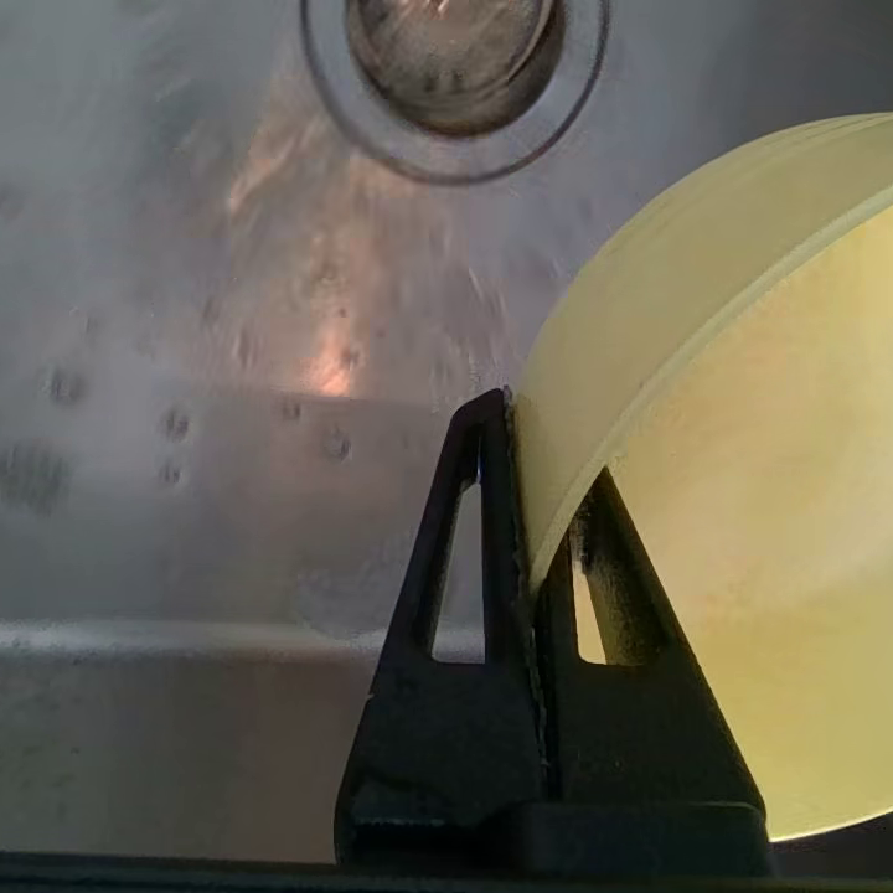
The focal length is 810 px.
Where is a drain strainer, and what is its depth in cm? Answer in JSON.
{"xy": [454, 78], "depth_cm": 29.1}
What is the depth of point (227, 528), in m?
0.33
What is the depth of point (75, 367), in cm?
29.5
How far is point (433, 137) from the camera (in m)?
0.30
